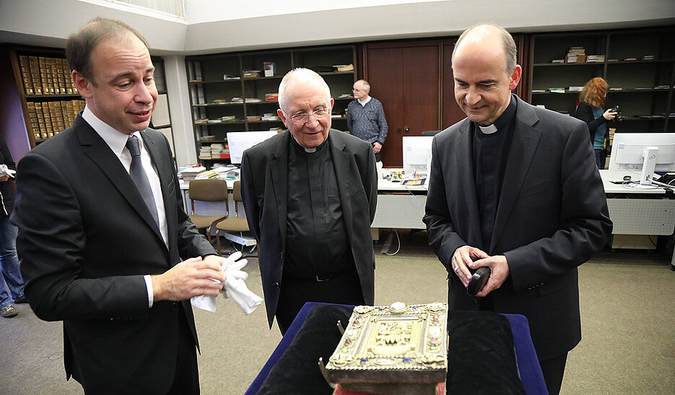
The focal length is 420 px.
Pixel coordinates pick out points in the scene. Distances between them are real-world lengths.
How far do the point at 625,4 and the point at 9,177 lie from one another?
6.88 meters

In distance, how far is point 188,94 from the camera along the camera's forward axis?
747cm

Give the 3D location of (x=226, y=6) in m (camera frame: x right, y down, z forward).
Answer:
(-1.61, -2.76, 6.11)

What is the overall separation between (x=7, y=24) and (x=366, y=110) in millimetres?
4261

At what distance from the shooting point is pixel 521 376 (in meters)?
1.12

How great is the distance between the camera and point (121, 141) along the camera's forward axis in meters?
1.20

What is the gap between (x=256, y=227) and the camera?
2.07m

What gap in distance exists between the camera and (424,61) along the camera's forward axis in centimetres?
664

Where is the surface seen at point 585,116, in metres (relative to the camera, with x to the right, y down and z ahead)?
(3.17, -1.03, 5.39)

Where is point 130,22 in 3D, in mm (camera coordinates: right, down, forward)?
(-2557, -2165, 5203)

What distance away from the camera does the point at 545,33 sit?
243 inches

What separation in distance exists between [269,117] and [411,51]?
258 cm

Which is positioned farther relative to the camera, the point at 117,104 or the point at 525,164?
the point at 525,164

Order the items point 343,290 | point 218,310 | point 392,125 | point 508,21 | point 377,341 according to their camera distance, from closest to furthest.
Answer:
point 377,341 → point 343,290 → point 218,310 → point 508,21 → point 392,125

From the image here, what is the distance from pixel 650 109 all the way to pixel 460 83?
687 centimetres

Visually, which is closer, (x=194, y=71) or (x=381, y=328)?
(x=381, y=328)

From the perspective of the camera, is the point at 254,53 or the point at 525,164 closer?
the point at 525,164

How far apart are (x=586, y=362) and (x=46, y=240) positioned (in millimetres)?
2861

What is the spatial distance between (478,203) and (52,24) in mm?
4898

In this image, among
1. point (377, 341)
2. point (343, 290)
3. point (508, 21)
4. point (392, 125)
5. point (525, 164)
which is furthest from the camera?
point (392, 125)

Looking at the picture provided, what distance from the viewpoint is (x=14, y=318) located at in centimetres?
346

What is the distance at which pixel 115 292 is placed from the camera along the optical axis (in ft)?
3.51

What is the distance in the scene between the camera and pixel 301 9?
595cm
